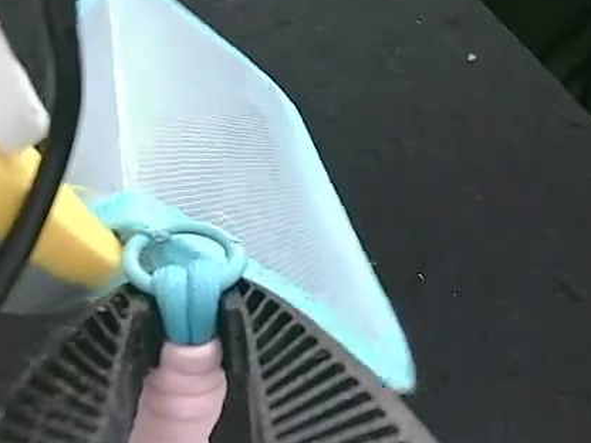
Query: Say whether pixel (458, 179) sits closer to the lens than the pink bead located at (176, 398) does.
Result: nope
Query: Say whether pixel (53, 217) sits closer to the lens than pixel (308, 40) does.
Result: yep
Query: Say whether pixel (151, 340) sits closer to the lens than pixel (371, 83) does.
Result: yep
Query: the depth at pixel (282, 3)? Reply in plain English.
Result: It's 39.4 centimetres away.
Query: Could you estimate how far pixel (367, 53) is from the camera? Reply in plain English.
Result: Its depth is about 39.6 centimetres.
